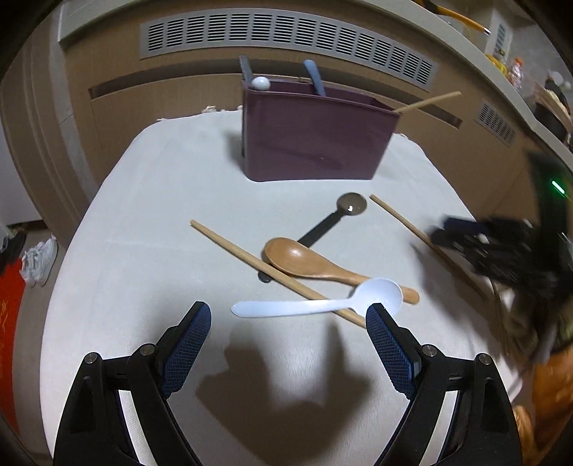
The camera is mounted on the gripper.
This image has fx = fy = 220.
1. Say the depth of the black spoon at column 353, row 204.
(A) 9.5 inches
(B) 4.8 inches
(A) 9.5 inches
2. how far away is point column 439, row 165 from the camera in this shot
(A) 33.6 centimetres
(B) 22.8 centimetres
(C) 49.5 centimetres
(C) 49.5 centimetres
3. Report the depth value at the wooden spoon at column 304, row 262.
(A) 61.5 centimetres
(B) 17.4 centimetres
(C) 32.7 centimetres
(B) 17.4 centimetres
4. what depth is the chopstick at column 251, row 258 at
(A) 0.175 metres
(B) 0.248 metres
(A) 0.175 metres
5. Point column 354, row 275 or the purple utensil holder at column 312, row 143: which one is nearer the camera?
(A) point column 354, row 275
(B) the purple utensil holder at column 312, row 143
(A) point column 354, row 275
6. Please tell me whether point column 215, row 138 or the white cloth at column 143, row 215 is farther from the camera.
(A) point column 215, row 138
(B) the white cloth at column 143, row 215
(A) point column 215, row 138
